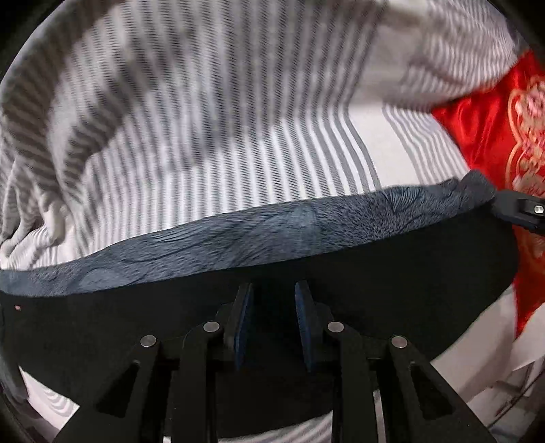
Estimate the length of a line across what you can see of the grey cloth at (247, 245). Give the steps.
Real size ≈ 4.0 cm
Edge pixels: (242, 211), (251, 265)
Apparent size = √((251 − 242)² + (265 − 211)²) = 55 px
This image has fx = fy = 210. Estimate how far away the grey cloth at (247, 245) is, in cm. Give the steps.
Distance from the camera = focal length × real size ÷ apparent size = 210 × 4.0 ÷ 55 = 15.3 cm
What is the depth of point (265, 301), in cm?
14.2
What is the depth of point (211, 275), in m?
0.14
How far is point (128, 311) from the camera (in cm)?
13.7
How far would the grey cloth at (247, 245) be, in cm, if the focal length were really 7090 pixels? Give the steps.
Distance from the camera = focal length × real size ÷ apparent size = 7090 × 4.0 ÷ 55 = 515.6 cm
